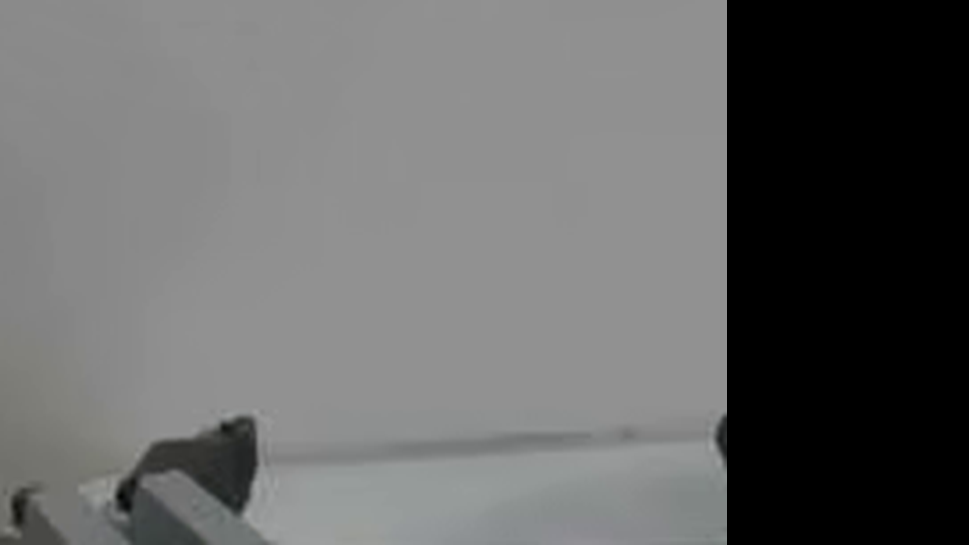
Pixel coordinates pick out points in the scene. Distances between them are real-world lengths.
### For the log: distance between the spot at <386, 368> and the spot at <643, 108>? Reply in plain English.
The estimated distance from the spot at <643, 108> to the spot at <386, 368> is 221 mm.

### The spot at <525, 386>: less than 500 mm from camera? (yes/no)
No

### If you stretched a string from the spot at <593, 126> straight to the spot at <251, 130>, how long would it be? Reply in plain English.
A string stretched from the spot at <593, 126> to the spot at <251, 130> would measure 204 mm.

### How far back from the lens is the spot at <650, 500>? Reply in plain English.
The spot at <650, 500> lies at roughly 645 mm from the camera.

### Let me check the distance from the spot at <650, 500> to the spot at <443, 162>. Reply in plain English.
The segment joining the spot at <650, 500> and the spot at <443, 162> has a length of 225 mm.

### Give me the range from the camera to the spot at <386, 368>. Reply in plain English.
The distance between the camera and the spot at <386, 368> comes out to 733 mm.

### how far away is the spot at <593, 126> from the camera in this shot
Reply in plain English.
From the viewpoint of this photo, the spot at <593, 126> is 685 mm away.

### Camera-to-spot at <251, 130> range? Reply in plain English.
The camera sees the spot at <251, 130> at a depth of 706 mm.

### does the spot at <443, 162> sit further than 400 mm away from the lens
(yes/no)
Yes

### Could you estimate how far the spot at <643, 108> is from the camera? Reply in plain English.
The camera is separated from the spot at <643, 108> by 680 mm.

